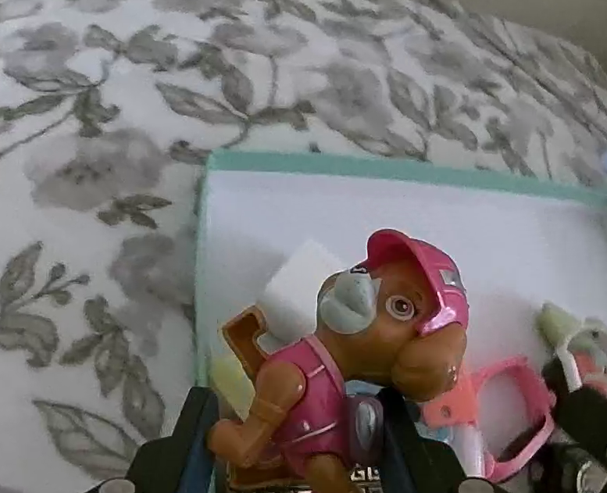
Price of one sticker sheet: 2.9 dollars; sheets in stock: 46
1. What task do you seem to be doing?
Picking up or putting down a toy
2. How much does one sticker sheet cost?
2.9 dollars
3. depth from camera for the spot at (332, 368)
10.7 centimetres
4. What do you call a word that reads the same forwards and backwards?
A word that reads the same in both directions is called a palindrome.
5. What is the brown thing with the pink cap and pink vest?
A toy dog figure
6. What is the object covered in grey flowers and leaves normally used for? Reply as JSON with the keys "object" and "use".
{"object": "floral bedspread or sheet", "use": "covering a bed"}
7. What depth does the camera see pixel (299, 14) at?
35.5 centimetres
